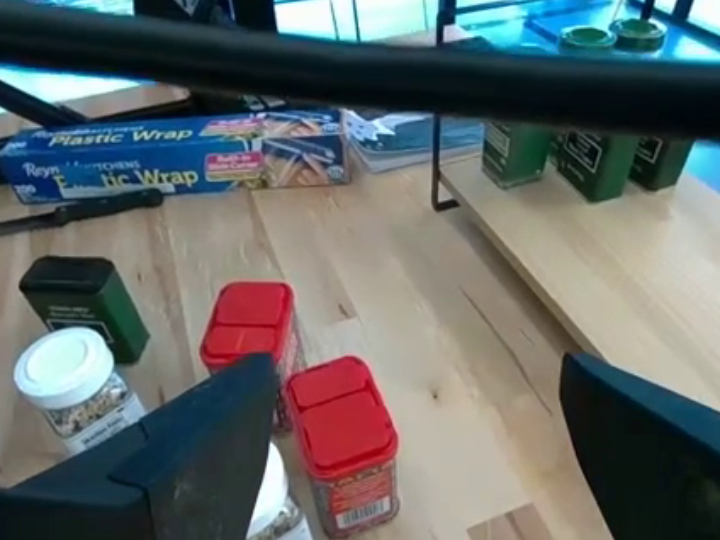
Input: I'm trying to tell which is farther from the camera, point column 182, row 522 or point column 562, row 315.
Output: Point column 562, row 315, it's more distant.
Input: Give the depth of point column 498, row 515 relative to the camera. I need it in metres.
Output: I'd estimate 0.314 m.
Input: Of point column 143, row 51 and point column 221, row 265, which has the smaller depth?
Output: It looks like point column 143, row 51 is nearer.
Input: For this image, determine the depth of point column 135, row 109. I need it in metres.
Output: 0.693 m, roughly.
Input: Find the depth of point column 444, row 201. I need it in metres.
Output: About 0.539 m from the camera.
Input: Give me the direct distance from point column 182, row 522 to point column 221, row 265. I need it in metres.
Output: Roughly 0.436 m in a straight line.
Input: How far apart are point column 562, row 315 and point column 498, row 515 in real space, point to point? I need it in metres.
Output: roughly 0.140 m
